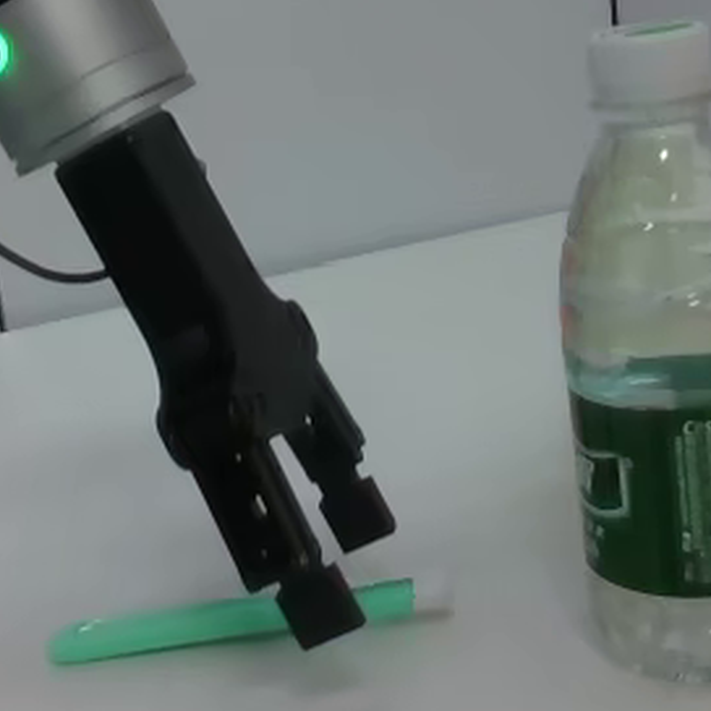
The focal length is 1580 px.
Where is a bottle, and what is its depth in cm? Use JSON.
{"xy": [675, 346], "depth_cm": 41.0}
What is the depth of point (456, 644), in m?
0.47
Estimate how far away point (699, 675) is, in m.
0.43
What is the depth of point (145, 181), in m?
0.42
